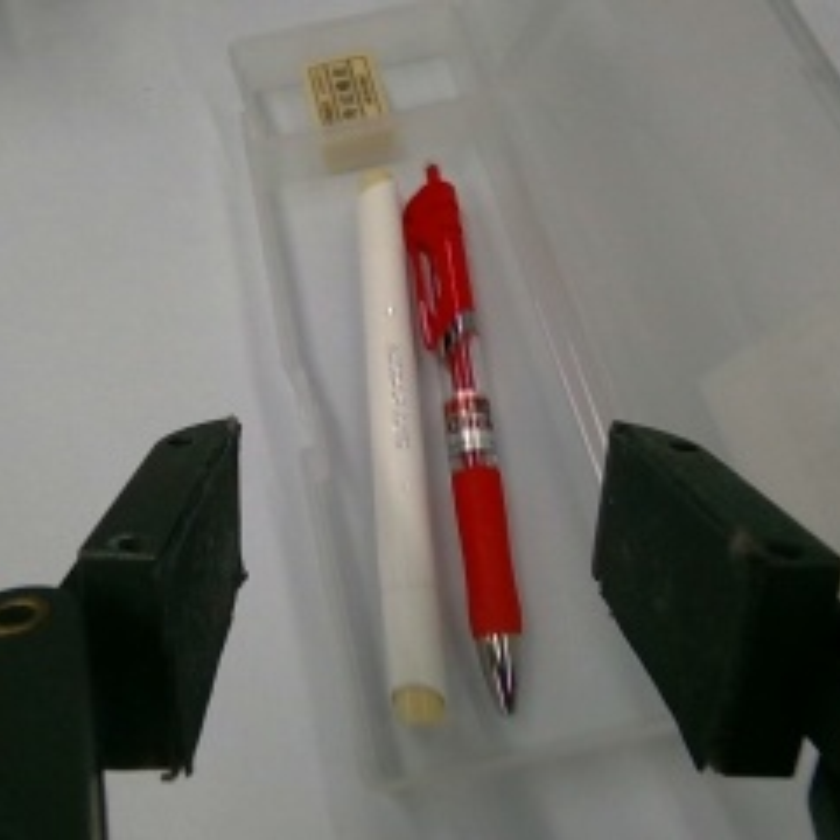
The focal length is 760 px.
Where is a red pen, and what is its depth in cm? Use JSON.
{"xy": [432, 215], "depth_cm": 20.9}
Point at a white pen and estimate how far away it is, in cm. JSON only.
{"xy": [400, 477], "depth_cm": 18.4}
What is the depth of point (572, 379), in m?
0.198
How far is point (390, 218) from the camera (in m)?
0.210
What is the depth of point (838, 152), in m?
0.219
